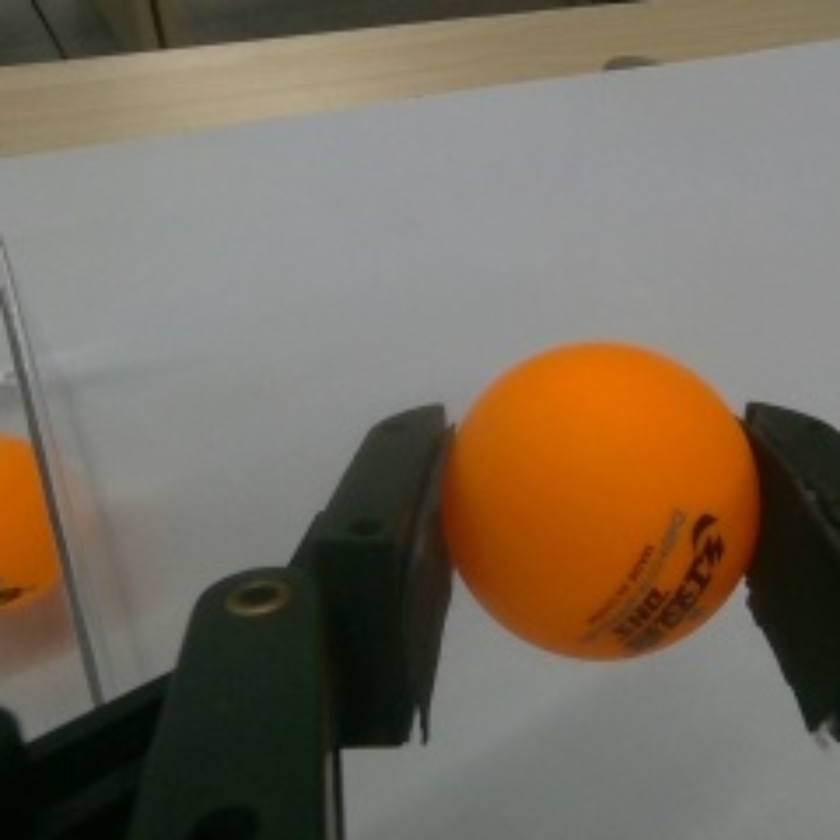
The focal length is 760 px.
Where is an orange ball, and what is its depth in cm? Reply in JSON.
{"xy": [600, 477], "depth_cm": 6.9}
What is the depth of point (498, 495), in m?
0.07
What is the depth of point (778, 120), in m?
0.39
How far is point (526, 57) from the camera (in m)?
0.42
